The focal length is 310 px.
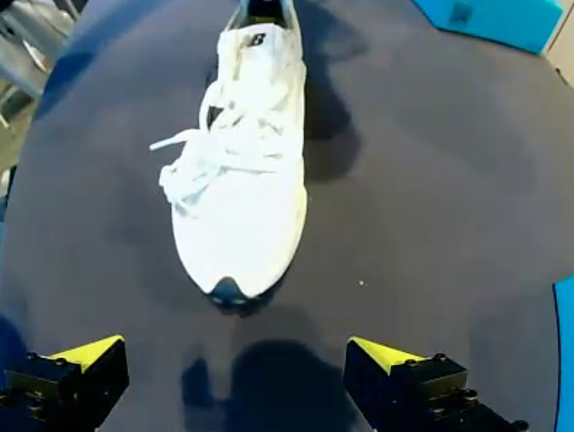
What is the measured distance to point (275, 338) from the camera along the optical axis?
230mm

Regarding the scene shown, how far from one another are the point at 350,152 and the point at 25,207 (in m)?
0.376

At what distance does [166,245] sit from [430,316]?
243mm

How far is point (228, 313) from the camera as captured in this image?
0.236 meters

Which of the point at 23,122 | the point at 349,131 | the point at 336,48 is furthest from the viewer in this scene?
the point at 23,122

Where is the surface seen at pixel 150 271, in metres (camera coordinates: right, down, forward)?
(-0.119, 0.048, 0.246)

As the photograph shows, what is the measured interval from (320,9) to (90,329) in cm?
51.4

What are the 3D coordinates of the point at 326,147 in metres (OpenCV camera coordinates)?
(0.040, -0.067, 0.295)

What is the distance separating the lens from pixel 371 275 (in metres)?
0.250

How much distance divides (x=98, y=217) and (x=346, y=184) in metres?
0.245

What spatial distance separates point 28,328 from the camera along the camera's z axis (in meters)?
0.216

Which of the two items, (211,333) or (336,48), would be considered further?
(336,48)

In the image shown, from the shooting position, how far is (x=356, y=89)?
1.072 feet

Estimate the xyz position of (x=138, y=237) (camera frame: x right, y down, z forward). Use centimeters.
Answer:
(-13.6, 1.9, 25.7)

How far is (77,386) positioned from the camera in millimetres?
61

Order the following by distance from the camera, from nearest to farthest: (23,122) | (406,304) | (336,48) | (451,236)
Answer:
1. (406,304)
2. (451,236)
3. (336,48)
4. (23,122)

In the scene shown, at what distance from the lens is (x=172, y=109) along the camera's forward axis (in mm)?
313

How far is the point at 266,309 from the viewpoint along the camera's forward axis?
23.8 cm

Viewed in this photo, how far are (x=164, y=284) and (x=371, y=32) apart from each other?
0.418 meters

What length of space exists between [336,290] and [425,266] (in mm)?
86

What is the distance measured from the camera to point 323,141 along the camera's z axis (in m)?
0.298

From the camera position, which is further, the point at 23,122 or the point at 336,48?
the point at 23,122

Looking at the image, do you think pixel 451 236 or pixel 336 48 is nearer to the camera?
pixel 451 236
